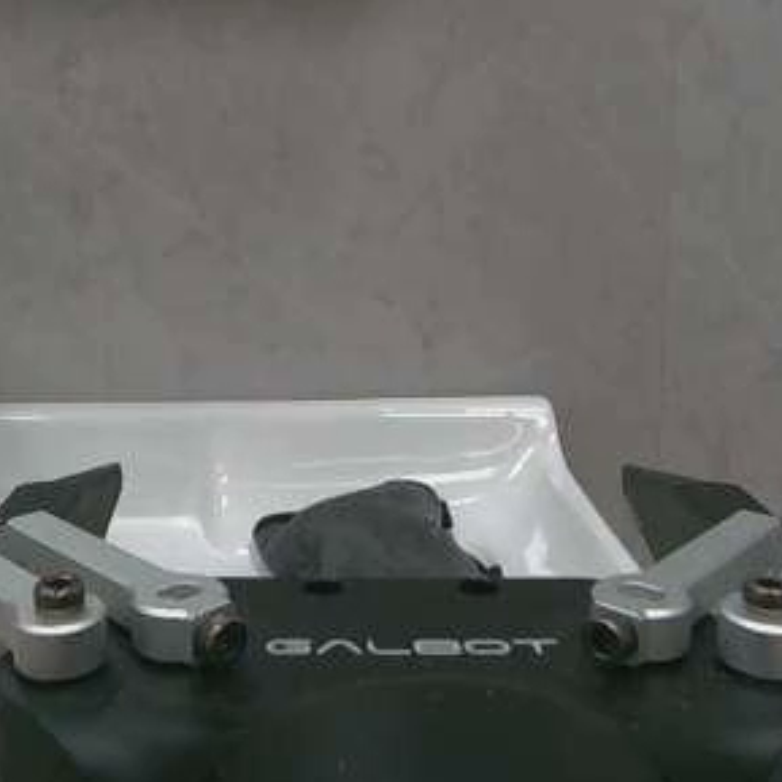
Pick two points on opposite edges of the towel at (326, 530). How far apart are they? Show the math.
True size ≈ 10.9 cm
Edges: (255, 530), (453, 530)
Size in the image = 453 - 255 = 198 px
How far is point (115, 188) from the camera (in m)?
0.628
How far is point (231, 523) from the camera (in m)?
0.601
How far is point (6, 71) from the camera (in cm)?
61.5
